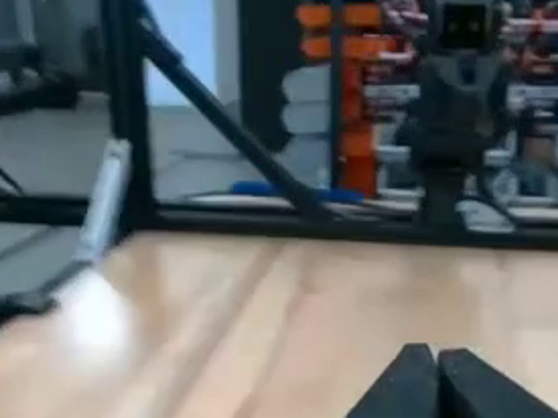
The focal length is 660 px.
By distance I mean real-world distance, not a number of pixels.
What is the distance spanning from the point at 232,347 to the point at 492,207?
0.379 m

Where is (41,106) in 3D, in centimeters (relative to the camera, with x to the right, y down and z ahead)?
(-29.1, -12.5, 87.7)

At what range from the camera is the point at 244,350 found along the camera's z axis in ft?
1.668

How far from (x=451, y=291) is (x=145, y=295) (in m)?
0.284

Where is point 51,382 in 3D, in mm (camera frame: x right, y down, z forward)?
(-154, 119, 467)

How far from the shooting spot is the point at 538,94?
2.159 metres

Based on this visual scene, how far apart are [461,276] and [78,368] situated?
14.40 inches

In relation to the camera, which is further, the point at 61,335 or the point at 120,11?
the point at 120,11

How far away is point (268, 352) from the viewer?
50.4cm

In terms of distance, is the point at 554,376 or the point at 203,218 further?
the point at 203,218

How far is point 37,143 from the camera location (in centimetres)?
87.1

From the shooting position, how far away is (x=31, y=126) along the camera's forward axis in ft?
2.911

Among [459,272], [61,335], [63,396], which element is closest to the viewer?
[63,396]

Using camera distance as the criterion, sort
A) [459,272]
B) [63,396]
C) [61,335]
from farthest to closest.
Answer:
[459,272] > [61,335] > [63,396]

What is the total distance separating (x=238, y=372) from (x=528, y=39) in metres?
1.960

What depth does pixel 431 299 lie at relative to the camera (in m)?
0.592

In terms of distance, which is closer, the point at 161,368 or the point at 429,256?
the point at 161,368

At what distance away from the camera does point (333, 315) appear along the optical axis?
22.12 inches

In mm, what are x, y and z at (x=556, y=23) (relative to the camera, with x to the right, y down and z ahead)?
(883, -590, 2042)

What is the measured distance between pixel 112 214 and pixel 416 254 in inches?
12.97

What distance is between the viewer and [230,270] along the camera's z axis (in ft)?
2.188

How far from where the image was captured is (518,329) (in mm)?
528
